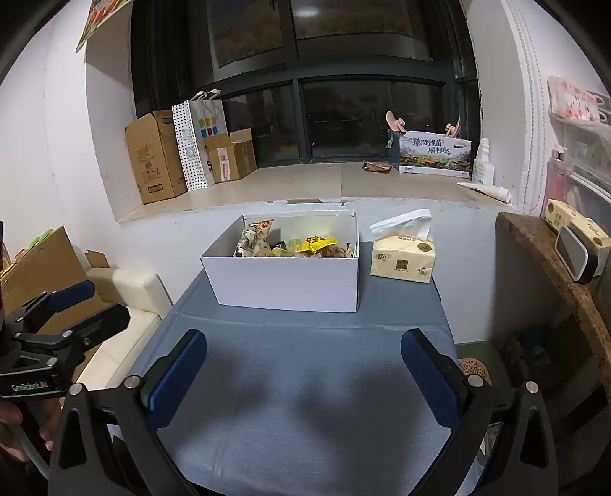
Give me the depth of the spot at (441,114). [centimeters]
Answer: about 78.6 cm
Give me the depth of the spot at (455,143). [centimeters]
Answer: about 64.5 cm
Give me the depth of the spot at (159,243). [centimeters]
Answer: about 77.0 cm
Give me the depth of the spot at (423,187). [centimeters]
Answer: about 61.1 cm
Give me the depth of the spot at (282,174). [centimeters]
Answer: about 88.8 cm
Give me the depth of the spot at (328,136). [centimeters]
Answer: about 97.5 cm
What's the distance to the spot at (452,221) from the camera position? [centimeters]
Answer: about 53.4 cm
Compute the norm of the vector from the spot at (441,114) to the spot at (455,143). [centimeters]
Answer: about 30.1 cm
